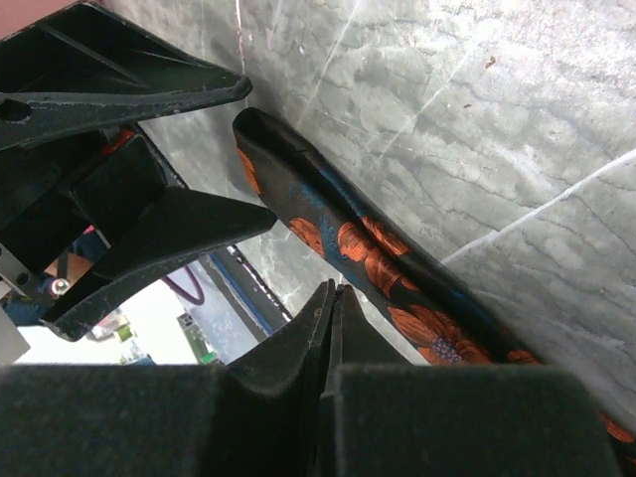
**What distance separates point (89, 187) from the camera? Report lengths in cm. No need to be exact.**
About 22 centimetres.

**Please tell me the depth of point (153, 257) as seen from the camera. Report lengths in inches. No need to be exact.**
Roughly 9 inches from the viewpoint.

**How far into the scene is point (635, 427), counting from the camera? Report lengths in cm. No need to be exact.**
Approximately 11 centimetres.

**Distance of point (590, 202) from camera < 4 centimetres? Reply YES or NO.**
NO

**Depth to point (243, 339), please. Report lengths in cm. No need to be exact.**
Looks like 51 centimetres.

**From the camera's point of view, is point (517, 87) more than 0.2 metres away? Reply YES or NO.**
NO

